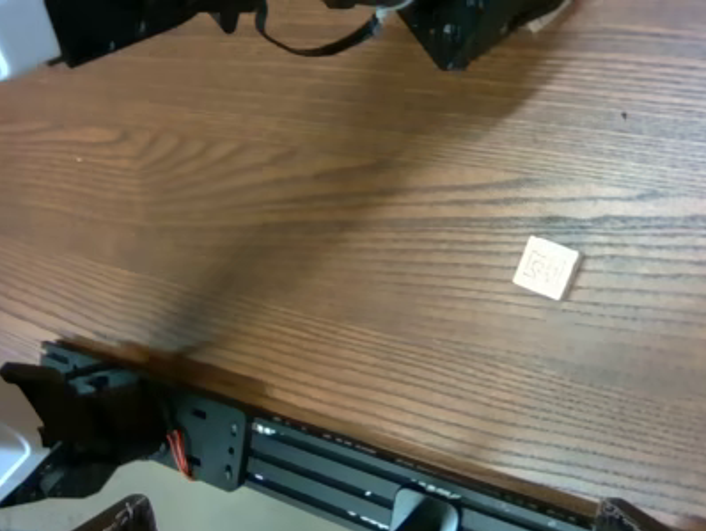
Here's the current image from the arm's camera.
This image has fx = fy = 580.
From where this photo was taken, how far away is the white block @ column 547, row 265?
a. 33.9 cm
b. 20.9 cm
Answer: a
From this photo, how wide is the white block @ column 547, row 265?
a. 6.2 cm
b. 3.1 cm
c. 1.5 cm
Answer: b
